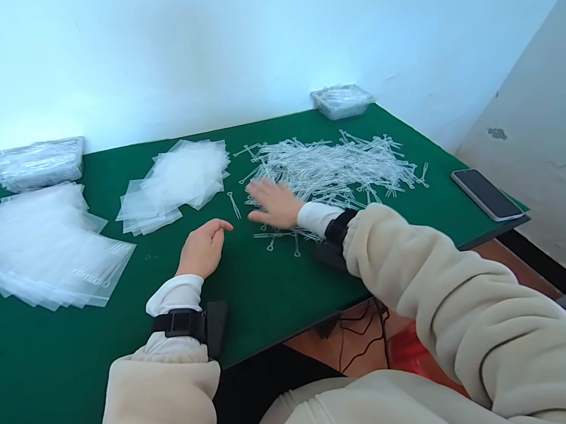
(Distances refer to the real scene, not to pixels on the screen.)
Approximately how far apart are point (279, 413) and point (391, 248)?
0.332 metres

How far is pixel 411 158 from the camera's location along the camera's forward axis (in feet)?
2.196

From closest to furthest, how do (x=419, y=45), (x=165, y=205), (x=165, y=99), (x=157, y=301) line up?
1. (x=157, y=301)
2. (x=165, y=205)
3. (x=165, y=99)
4. (x=419, y=45)

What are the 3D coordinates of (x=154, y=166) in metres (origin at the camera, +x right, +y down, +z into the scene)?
(-0.314, -0.113, 0.603)

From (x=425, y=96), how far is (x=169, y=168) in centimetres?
107.6

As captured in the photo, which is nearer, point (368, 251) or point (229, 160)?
point (368, 251)

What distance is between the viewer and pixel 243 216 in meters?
0.528

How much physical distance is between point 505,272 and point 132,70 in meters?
0.931

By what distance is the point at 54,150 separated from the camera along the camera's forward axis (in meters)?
0.567

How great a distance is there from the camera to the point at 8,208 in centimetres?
45.8

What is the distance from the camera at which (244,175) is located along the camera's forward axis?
61.1cm

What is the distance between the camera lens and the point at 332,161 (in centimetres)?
63.6

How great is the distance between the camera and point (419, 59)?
1.009m

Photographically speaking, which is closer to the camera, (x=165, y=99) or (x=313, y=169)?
(x=313, y=169)

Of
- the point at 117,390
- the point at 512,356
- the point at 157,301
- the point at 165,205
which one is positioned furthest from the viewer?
the point at 165,205

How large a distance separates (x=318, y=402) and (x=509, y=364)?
19.2cm

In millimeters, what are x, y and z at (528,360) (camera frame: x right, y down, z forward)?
(199, 121, 200)

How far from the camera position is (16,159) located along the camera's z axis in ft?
1.771

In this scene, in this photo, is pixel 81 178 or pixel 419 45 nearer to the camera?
pixel 81 178

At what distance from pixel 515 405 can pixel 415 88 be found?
1.190m

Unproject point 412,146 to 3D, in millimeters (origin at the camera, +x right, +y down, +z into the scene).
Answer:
(373, -190, 710)

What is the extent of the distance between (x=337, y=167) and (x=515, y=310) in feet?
1.465

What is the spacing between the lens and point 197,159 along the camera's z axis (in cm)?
61.2
